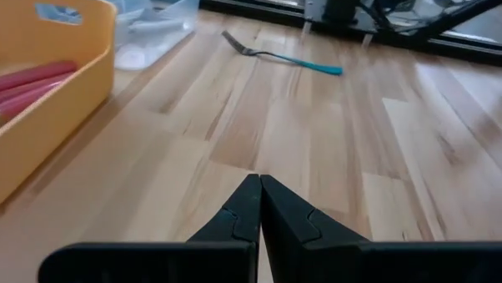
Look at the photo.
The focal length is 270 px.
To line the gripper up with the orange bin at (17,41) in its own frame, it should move 229 mm to the left and 57 mm up.
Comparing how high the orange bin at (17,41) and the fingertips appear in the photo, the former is higher.
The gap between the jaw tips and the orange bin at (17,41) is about 301 mm.
